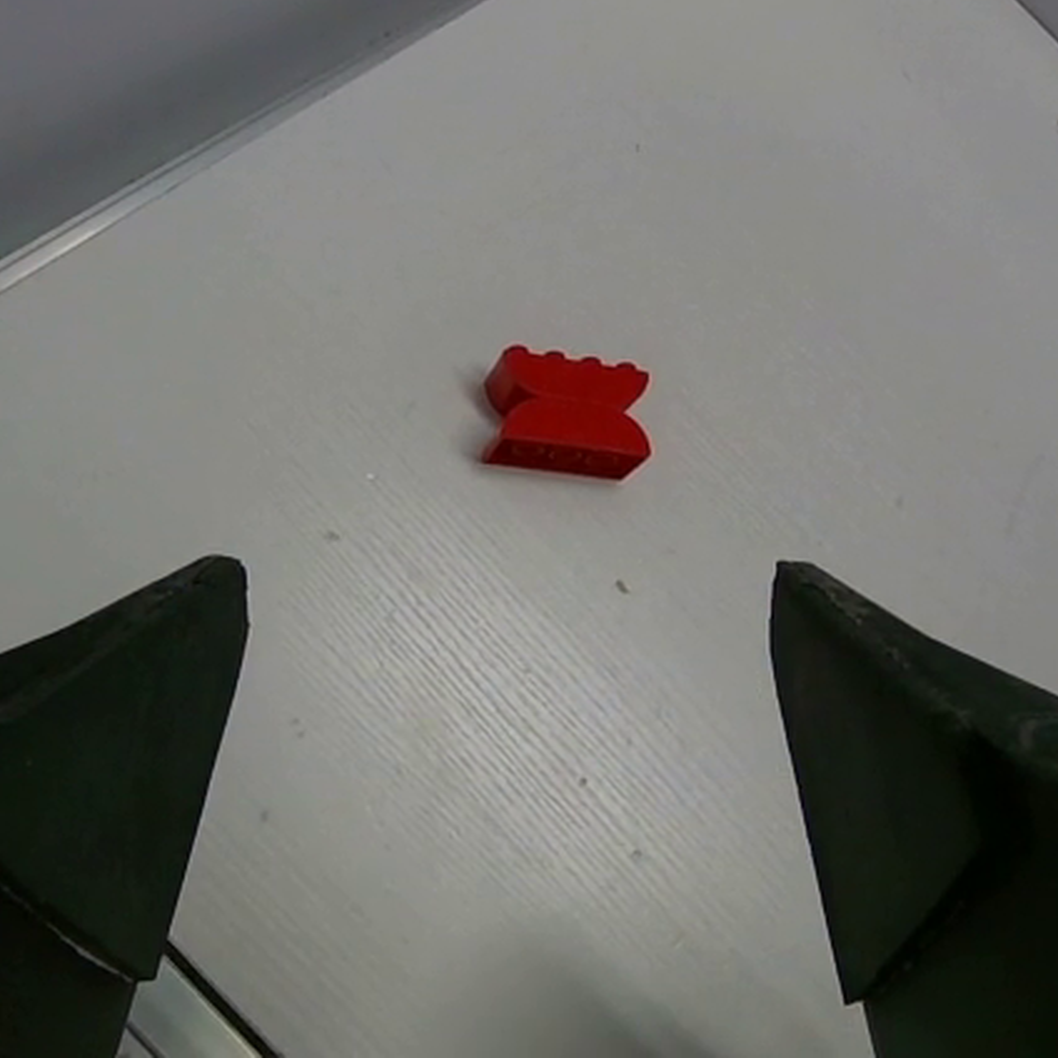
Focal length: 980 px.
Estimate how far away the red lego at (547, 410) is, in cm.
41.3
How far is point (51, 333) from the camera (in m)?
0.373
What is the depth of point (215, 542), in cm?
36.6
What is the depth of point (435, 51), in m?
0.471
